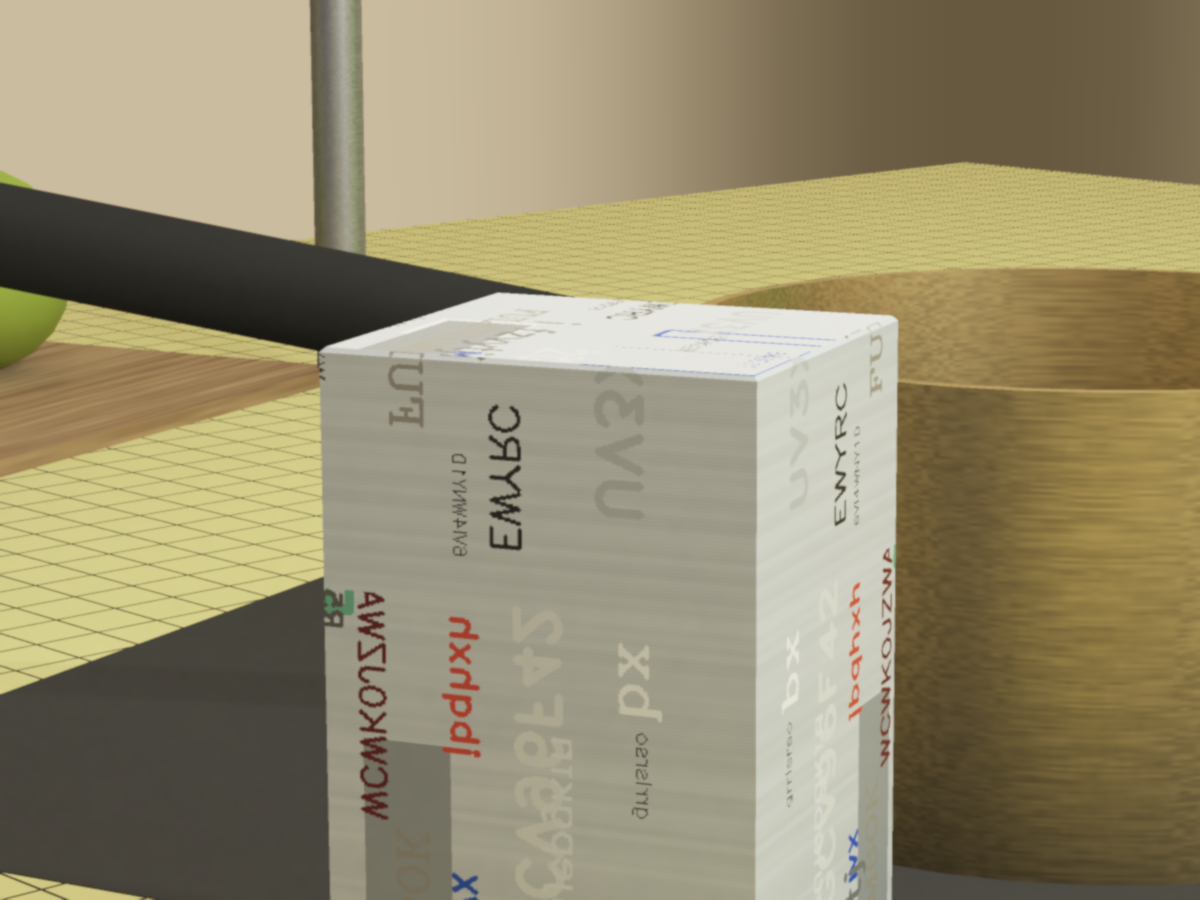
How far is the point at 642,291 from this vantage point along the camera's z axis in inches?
56.53

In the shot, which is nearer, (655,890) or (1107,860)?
(655,890)

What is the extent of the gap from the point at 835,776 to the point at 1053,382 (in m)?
0.262

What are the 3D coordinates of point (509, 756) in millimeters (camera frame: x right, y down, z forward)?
(-14, 48, 543)

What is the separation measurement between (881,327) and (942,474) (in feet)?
0.289

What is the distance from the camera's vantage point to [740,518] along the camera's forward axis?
520mm

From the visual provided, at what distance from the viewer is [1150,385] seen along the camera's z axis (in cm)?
80.0

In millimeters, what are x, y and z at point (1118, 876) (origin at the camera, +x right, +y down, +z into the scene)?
(98, 81, 656)

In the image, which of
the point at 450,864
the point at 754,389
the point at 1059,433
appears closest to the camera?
the point at 754,389

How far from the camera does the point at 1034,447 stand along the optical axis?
2.104 feet

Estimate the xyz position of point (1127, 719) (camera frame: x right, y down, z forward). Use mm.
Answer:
(99, 50, 650)

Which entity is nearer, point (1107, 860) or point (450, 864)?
point (450, 864)

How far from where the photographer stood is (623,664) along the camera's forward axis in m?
0.532

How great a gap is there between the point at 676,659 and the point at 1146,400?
146 mm

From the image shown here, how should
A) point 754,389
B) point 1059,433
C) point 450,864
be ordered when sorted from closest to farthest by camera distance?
1. point 754,389
2. point 450,864
3. point 1059,433

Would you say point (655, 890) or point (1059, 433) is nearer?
point (655, 890)

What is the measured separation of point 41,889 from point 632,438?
0.194 m

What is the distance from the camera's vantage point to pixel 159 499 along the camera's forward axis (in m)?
1.020

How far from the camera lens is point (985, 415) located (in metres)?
0.643

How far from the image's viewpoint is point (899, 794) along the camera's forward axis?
2.186 feet

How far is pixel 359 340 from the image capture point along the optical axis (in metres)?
0.550

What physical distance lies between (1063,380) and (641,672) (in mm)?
295
